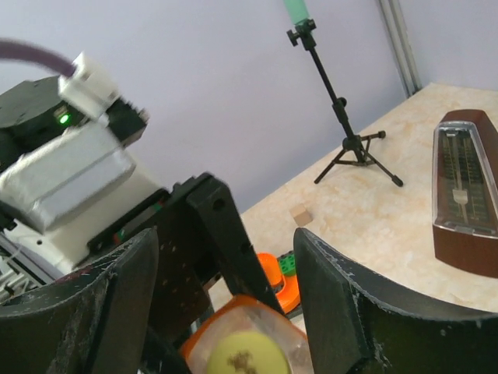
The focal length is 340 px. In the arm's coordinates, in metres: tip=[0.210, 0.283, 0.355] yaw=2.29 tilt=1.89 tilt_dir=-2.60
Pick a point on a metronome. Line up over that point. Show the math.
Metronome: pixel (485, 216)
Where the gripper would land: (278, 313)
Gap right in the picture ≈ 0.200 m
Gap up in the picture ≈ 0.193 m
Picture right, in the arm's axes = (cos(yaw), sin(yaw)) = (cos(2.29), sin(2.29)) = (-0.659, 0.752)
Picture up, in the arm's axes = (-sin(yaw), cos(yaw)) = (-0.752, -0.659)
Move = gap right · picture right + gap up · picture up = 0.200 · (-0.659, 0.752) + 0.193 · (-0.752, -0.659) = (-0.277, 0.023) m
Target = tip + move = (0.210, 0.283) + (-0.277, 0.023) = (-0.067, 0.306) m
Distance to move = √((-0.277)² + 0.023²) = 0.278 m
Lined up before moving (within 0.02 m)? 0.278 ≥ 0.02, so no
